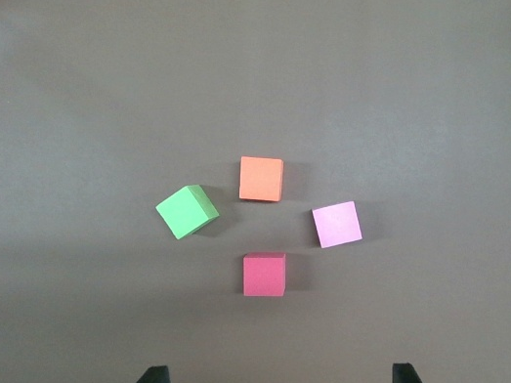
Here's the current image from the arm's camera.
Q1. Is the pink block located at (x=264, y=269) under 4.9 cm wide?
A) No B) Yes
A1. A) No

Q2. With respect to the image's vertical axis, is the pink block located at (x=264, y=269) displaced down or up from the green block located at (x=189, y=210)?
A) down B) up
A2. A) down

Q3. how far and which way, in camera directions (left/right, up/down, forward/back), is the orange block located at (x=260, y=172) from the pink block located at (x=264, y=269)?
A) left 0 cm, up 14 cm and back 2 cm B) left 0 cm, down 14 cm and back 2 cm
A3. A) left 0 cm, up 14 cm and back 2 cm

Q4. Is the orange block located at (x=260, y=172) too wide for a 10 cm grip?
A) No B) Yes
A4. A) No

